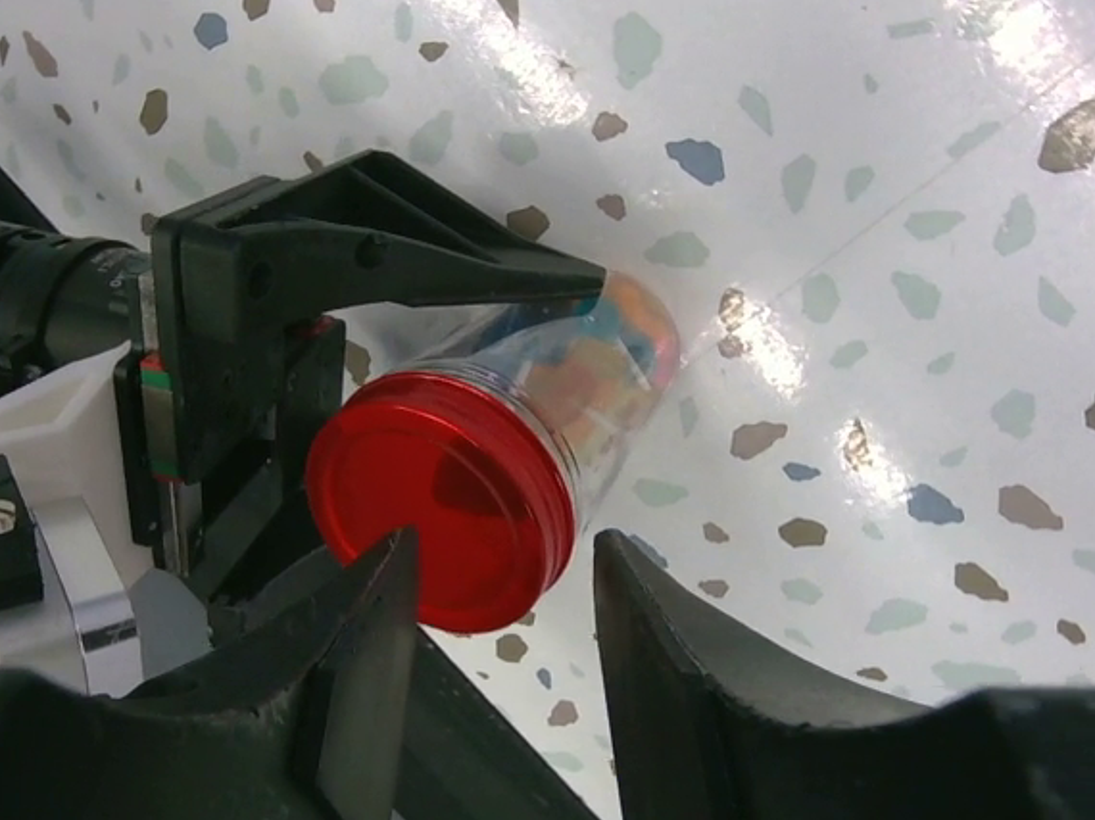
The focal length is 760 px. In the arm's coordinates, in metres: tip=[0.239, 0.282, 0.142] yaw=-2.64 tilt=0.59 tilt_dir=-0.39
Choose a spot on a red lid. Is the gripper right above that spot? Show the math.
Red lid: at (425, 450)
Going straight down, the gripper lands at: (517, 525)
Offset right in the image ≈ -0.020 m
Offset up in the image ≈ 0.015 m
Image right, in the arm's axes = (cos(yaw), sin(yaw)) = (cos(-2.64), sin(-2.64)) = (-0.877, -0.481)
Image up, in the arm's axes = (-sin(yaw), cos(yaw)) = (0.481, -0.877)
Move = offset right × image right + offset up × image up = -0.020 × (-0.877, -0.481) + 0.015 × (0.481, -0.877) = (0.025, -0.004) m
Goal = tip + move = (0.239, 0.282) + (0.025, -0.004) = (0.264, 0.278) m
Length of the move = √(0.025² + (-0.004)²) = 0.025 m
Lined up (within 0.02 m)? 0.025 ≥ 0.02, so no
